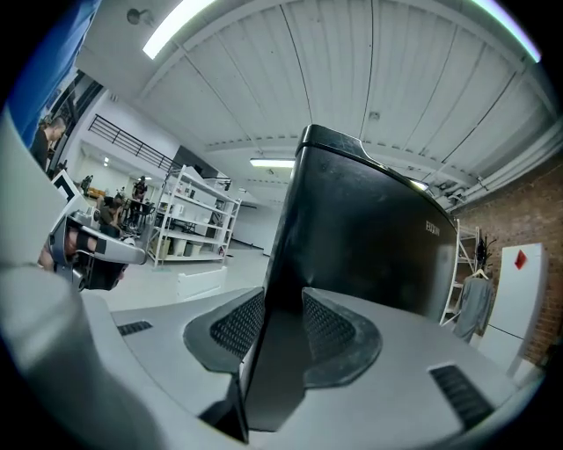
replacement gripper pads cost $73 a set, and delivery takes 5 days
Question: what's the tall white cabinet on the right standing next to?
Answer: a brick wall

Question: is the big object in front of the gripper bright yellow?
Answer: no, it's black.

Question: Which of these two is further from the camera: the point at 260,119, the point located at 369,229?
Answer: the point at 260,119

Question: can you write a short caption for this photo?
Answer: a gripper's fingers hold the edge of a large black object in a bright, white-ceilinged workspace.

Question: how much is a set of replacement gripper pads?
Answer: a set costs $73.

